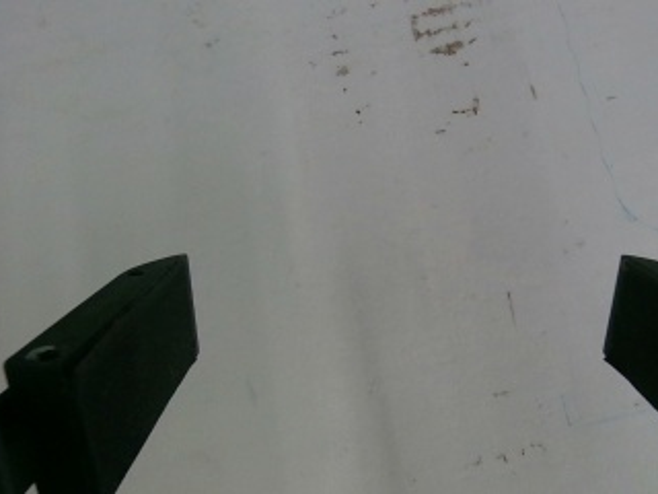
distance from the white sheet at (356, 256) to point (295, 396) is roughly 6.9 cm
In this image, the depth of point (95, 198) is roughly 22.1 cm.
The segment joining point (391, 147) and point (54, 103) has a length of 16.7 cm.
Between point (603, 225) and point (95, 198), the distance is 24.3 cm.
The white sheet at (356, 256) appears at a camera distance of 20.9 cm.
